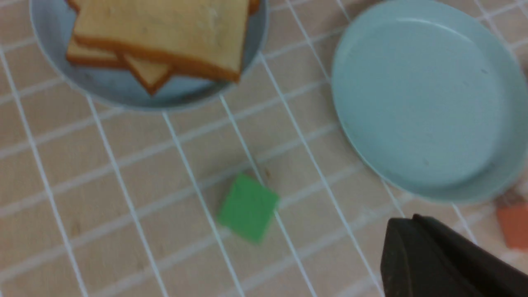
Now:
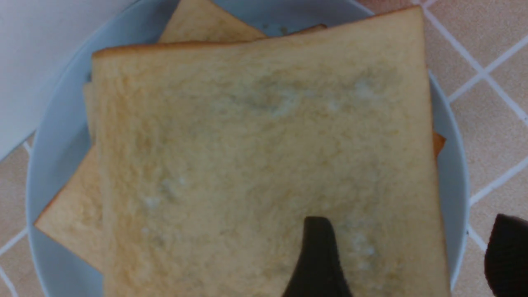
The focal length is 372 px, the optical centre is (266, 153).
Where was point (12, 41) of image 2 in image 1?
out of view
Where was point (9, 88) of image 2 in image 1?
out of view
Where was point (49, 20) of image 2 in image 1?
out of view
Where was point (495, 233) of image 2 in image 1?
on the gripper
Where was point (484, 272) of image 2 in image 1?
on the gripper
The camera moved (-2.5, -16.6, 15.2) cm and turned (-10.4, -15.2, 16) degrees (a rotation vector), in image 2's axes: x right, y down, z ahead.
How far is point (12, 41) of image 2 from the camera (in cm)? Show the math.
Match in image 1: out of view, so can't triangulate
Depth ≈ 15.9 cm
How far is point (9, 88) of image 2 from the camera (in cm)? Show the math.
Match in image 1: out of view, so can't triangulate
Depth ≈ 17.9 cm
